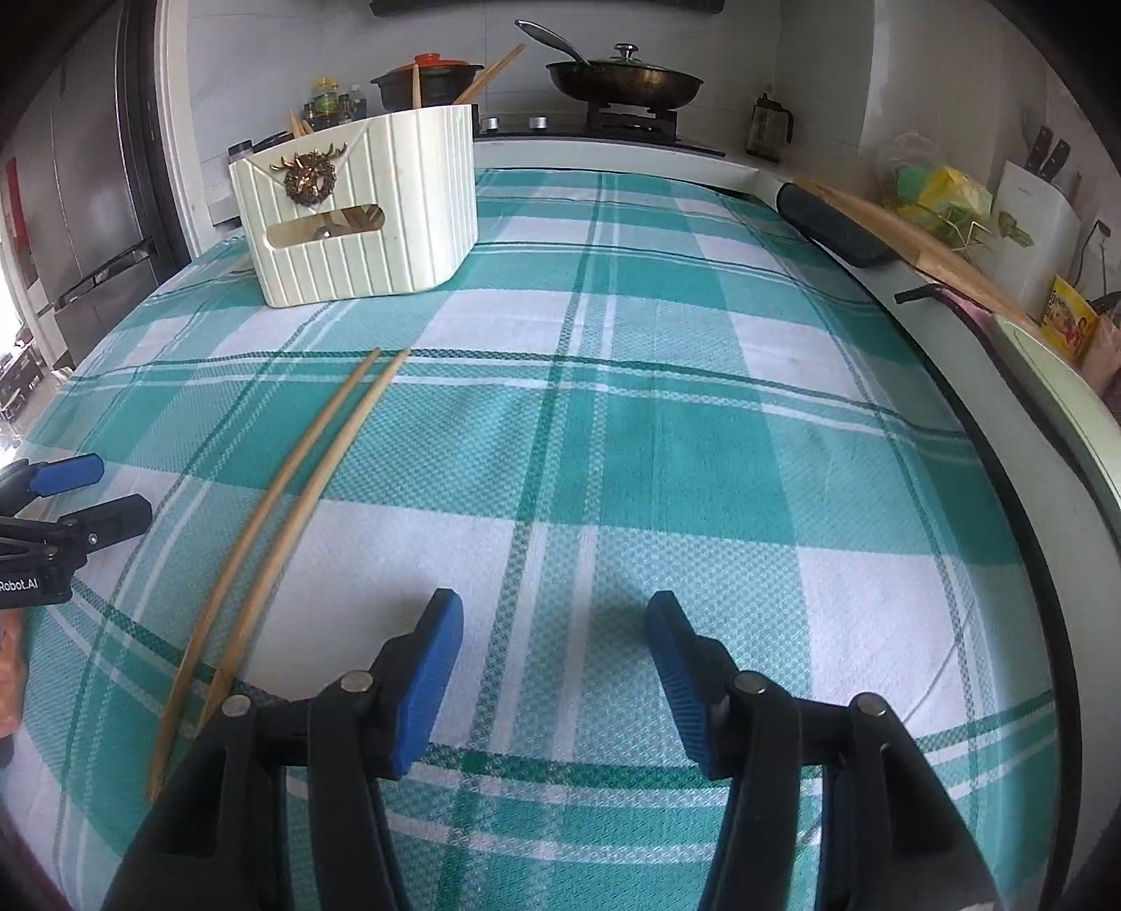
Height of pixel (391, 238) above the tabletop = 1.6 inches
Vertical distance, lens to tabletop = 4.8 inches
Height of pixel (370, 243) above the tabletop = 1.6 inches
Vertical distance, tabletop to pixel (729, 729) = 1.6 inches
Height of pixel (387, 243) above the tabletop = 1.5 inches
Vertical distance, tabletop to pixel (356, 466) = 0.0 inches
